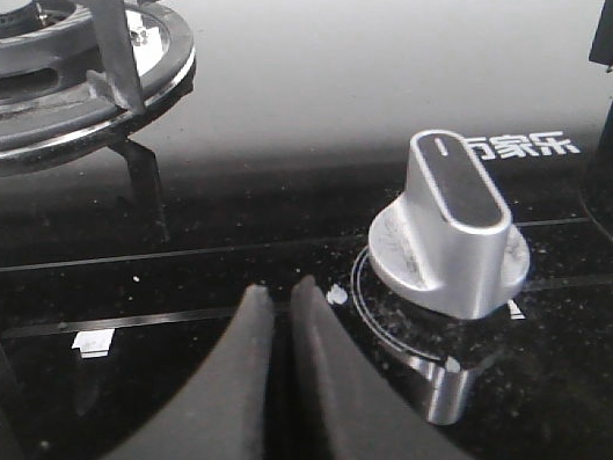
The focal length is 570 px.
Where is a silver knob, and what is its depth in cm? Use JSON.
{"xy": [447, 247], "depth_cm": 14.0}
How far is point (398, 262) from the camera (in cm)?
15.4
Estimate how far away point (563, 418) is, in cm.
13.6
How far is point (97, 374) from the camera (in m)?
0.153
